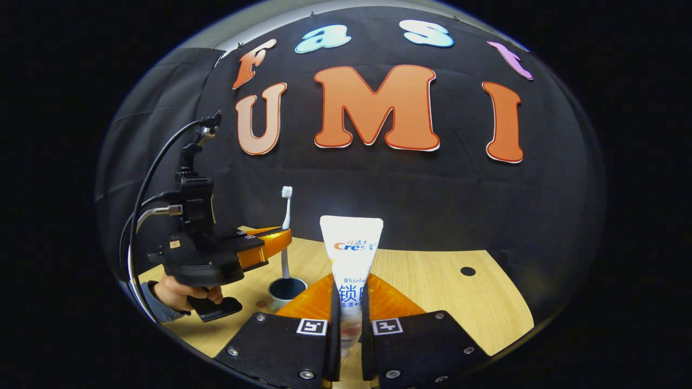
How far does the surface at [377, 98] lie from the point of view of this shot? 15.7 inches
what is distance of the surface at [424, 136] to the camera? 15.9 inches
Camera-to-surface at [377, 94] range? 15.6 inches
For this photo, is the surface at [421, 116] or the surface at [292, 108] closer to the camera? The surface at [421, 116]
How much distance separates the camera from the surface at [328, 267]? 18.6 inches
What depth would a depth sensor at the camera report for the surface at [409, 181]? 18.5 inches
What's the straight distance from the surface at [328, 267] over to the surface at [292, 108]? 23.1 inches
